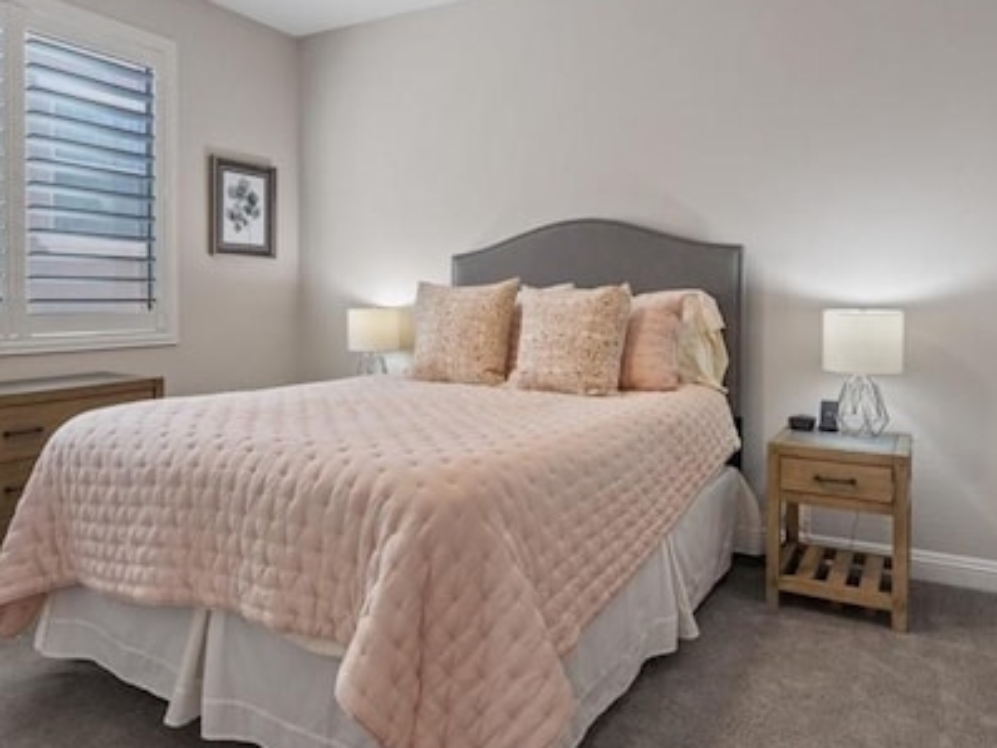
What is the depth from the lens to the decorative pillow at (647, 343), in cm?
297.7
